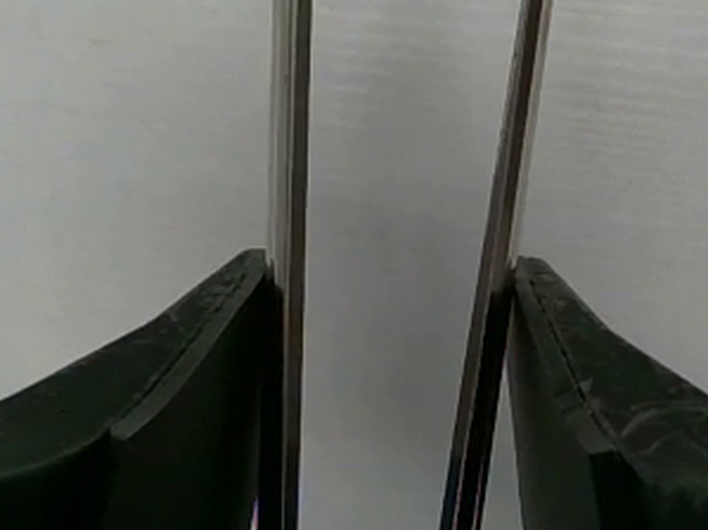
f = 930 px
Estimate the depth separation of pixel (474, 50) relative to pixel (48, 462). Report lengths in cm. Format: JSON -> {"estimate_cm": 17.3}
Is pixel (581, 320) at less than 26 cm from the camera? Format: JSON -> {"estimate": true}
What's the camera depth reading for pixel (237, 185) in cm? Format: JSON -> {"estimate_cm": 26.8}
